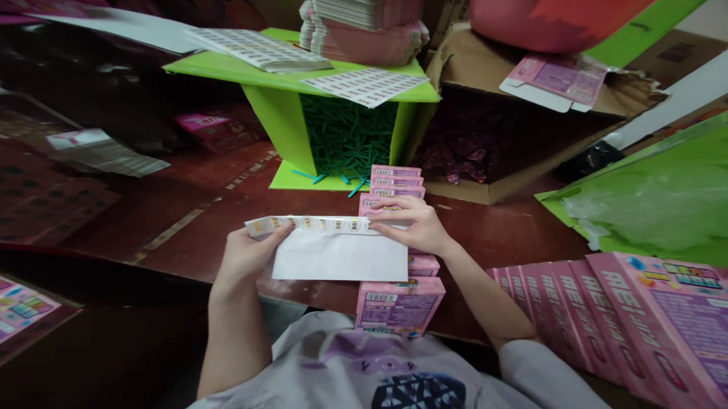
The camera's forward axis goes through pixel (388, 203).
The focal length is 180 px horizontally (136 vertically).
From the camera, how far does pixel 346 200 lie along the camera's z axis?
1.888 feet

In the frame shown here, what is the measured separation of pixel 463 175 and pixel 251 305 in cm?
73.3

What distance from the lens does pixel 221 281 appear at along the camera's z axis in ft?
0.73

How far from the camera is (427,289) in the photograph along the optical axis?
0.934 feet

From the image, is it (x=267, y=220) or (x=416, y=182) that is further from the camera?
(x=416, y=182)

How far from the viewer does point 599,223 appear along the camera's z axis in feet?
2.11

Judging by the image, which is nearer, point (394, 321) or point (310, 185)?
point (394, 321)

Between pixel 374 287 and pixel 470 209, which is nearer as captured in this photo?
pixel 374 287

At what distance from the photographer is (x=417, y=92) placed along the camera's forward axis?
0.33 metres

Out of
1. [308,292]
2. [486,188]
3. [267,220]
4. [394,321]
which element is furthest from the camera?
[486,188]

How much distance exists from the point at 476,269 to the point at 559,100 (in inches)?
15.99

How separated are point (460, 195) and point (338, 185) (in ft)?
1.39

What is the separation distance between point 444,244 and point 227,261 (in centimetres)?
27.9

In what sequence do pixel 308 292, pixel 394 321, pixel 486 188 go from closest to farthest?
1. pixel 394 321
2. pixel 308 292
3. pixel 486 188

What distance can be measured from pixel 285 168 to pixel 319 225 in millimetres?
482

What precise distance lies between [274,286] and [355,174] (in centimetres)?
46.3

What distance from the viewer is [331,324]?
41.1 centimetres

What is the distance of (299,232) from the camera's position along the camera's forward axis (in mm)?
268

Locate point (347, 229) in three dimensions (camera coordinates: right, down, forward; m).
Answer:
(-0.060, 0.050, 0.262)

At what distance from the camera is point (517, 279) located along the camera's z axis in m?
0.39

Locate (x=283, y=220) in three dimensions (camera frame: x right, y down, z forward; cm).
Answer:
(-15.6, 3.4, 26.8)

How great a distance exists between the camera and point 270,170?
2.010 feet

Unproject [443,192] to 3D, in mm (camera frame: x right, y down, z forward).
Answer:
(196, -52, 639)
